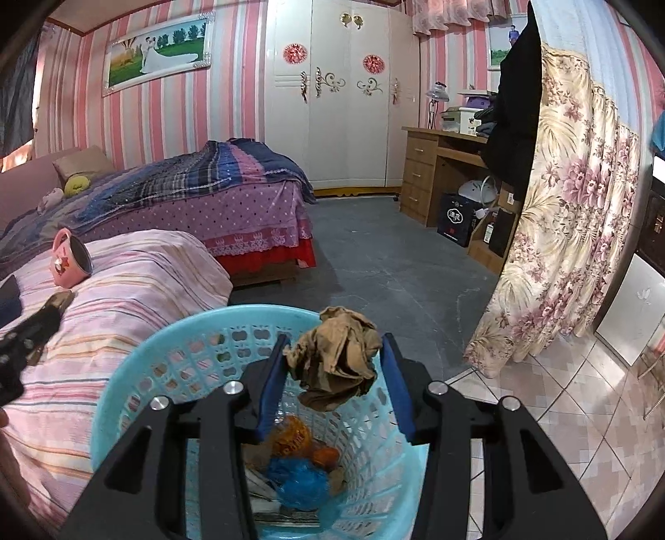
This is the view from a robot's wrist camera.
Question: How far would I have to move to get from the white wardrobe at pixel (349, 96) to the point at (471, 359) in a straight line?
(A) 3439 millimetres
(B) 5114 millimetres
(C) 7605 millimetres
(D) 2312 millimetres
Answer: D

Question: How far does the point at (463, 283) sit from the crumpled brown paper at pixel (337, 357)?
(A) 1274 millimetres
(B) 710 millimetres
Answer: A

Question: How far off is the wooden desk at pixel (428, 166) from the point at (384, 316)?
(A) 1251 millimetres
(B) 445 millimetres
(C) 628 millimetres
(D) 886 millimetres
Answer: A

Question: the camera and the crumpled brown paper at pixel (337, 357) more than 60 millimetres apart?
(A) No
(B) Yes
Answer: B

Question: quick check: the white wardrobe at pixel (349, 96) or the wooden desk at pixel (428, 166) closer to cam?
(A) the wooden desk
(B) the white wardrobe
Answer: A

